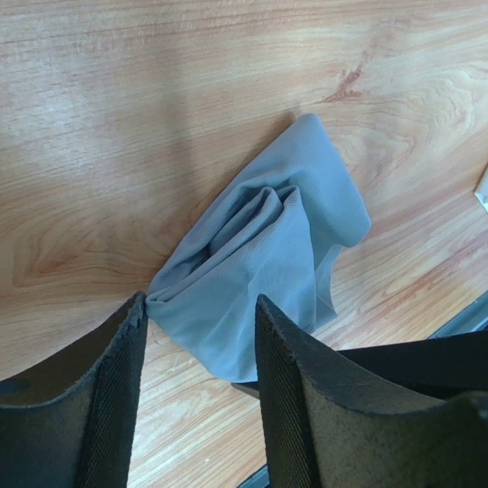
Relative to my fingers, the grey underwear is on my right.
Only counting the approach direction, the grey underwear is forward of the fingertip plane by 14mm.
